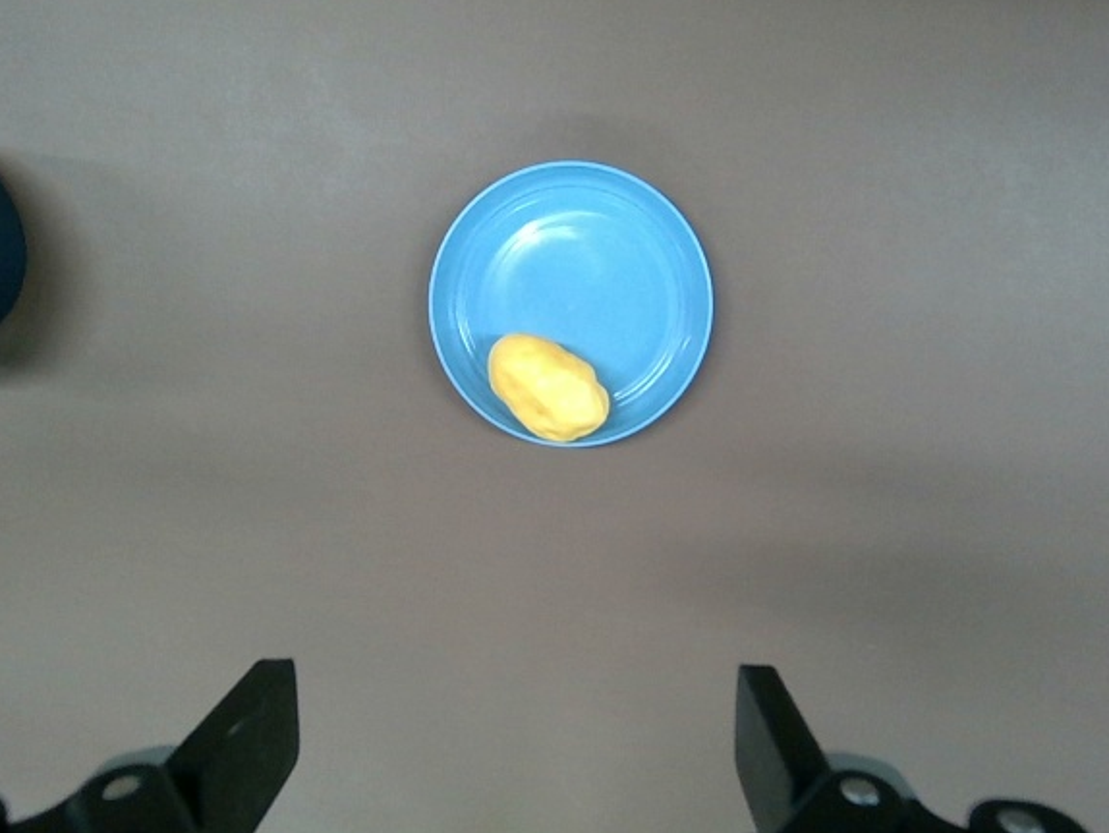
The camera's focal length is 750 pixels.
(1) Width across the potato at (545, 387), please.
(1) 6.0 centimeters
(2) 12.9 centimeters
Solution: (1)
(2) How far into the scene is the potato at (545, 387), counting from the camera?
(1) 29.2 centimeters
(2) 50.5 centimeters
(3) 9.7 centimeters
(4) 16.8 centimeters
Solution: (2)
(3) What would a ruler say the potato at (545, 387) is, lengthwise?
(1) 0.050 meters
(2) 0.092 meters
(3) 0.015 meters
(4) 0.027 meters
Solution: (2)
